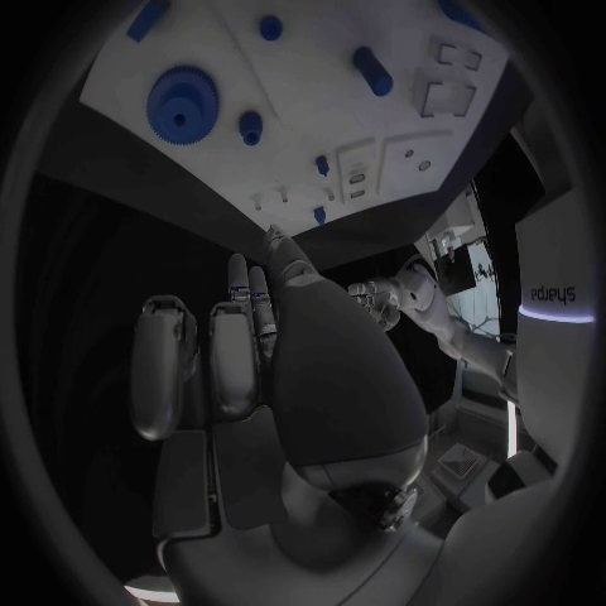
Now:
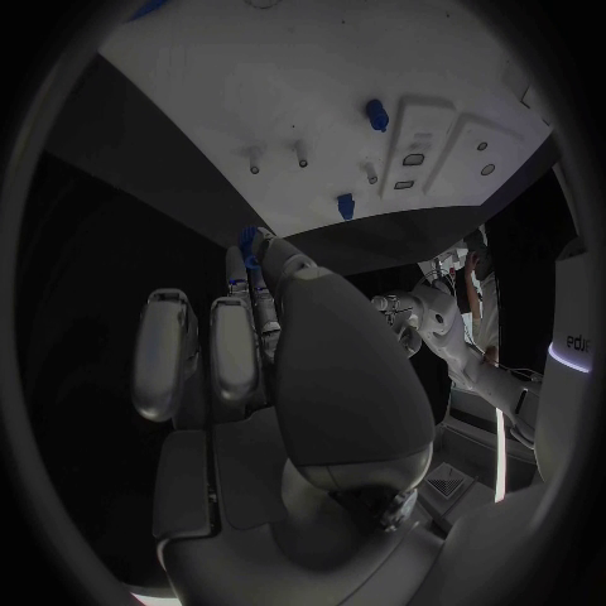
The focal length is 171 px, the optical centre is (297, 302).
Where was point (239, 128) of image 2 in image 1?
[246, 187]
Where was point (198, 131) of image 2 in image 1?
[224, 191]
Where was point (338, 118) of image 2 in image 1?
[301, 171]
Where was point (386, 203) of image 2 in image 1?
[350, 207]
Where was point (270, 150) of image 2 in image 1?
[265, 194]
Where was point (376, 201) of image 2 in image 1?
[342, 207]
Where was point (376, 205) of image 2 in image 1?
[343, 209]
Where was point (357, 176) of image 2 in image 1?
[323, 196]
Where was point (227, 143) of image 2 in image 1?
[241, 194]
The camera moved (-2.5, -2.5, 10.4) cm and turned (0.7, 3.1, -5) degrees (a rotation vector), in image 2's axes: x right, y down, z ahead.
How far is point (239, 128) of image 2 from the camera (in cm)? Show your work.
Match in image 1: (246, 187)
Lens distortion: too large to triangulate
Depth by eye ~ 9.5 cm
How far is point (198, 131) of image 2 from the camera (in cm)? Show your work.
Match in image 1: (224, 191)
Lens distortion: too large to triangulate
Depth by eye ~ 8.7 cm
